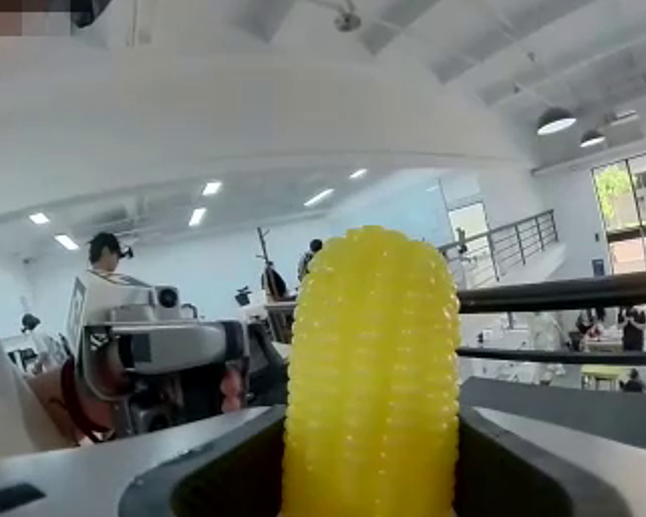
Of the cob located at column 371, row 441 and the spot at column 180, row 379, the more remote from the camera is the spot at column 180, row 379.
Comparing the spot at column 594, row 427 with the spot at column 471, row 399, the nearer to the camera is the spot at column 594, row 427.
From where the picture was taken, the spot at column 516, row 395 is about 0.601 m away.
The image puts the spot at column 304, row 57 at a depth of 2.361 m.
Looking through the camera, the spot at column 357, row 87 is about 2.608 m away.
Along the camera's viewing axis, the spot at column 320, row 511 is 0.065 m out.
